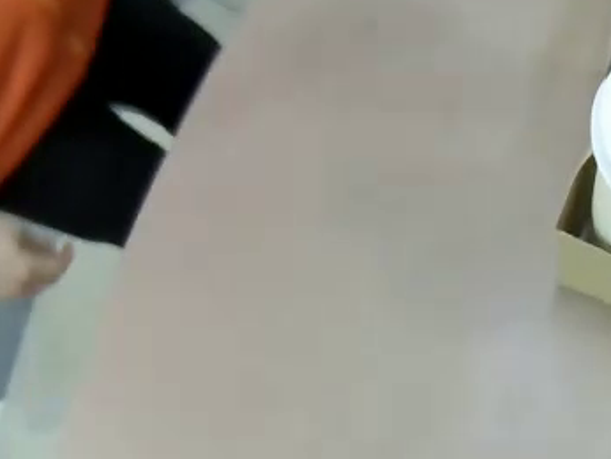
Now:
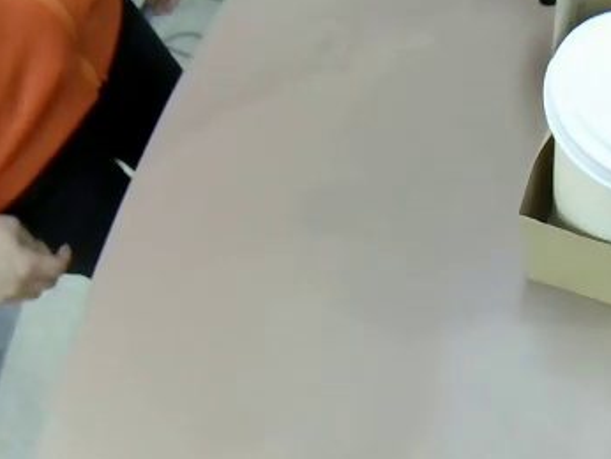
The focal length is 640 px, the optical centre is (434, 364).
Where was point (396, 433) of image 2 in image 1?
[420, 426]
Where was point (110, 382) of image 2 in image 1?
[141, 353]
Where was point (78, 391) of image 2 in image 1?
[109, 359]
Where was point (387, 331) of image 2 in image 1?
[418, 324]
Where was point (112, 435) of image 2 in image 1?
[140, 405]
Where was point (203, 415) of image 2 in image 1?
[232, 394]
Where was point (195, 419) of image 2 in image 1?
[223, 396]
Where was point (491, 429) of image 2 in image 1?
[513, 431]
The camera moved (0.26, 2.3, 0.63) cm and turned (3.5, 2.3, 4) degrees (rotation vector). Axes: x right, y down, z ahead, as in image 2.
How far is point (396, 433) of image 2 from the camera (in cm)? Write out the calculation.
In image 1: (420, 426)
Lens distortion: small
Corrected for the turn = (420, 426) rotated by (-3.5, -2.3, -4) degrees = (400, 468)
Parallax in y = 468 - 433 = 35 px
Pixels from centre = 468 - 364 = 104 px
Depth = (focal length * move down - pixels from centre * move ahead) / parallax = (640 * 2.3 - 104 * 0.63) / 35 = (1472 - 65.52) / 35 = 1406.48 / 35 = 40.2 cm
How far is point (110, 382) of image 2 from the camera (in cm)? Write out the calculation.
In image 1: (141, 353)
Lens distortion: too large to triangulate
Depth ~ 44.6 cm
